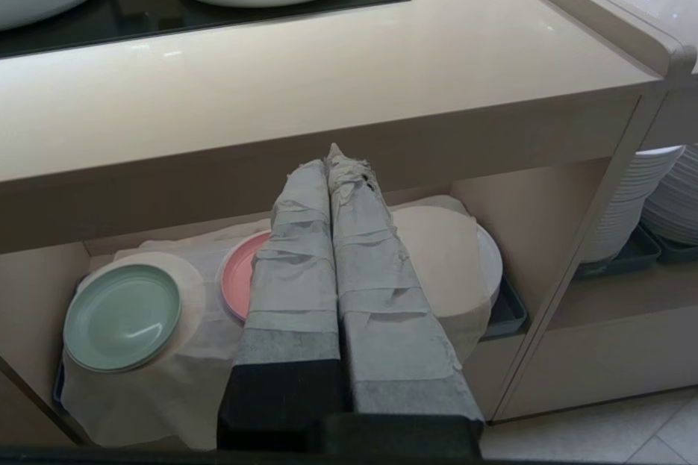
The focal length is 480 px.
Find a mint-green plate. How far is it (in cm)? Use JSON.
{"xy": [125, 309], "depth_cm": 80.0}
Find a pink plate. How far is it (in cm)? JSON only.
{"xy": [237, 264], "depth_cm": 84.3}
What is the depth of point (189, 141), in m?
0.446
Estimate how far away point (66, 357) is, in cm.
75.5
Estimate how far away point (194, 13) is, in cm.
67.0
